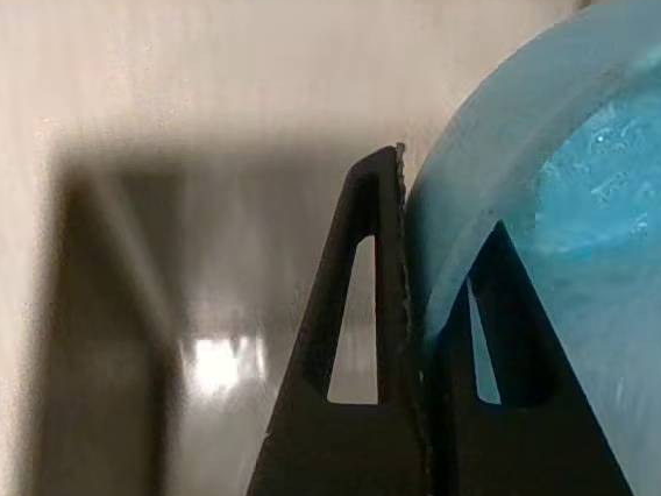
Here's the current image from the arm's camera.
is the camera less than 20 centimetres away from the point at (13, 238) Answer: no
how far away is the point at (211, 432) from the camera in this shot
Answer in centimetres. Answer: 45.2 centimetres
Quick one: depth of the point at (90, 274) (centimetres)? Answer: 31.2 centimetres
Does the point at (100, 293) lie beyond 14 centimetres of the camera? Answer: yes
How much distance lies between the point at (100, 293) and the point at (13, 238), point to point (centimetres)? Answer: 5.8 centimetres
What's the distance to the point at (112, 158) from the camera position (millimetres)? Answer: 304 millimetres
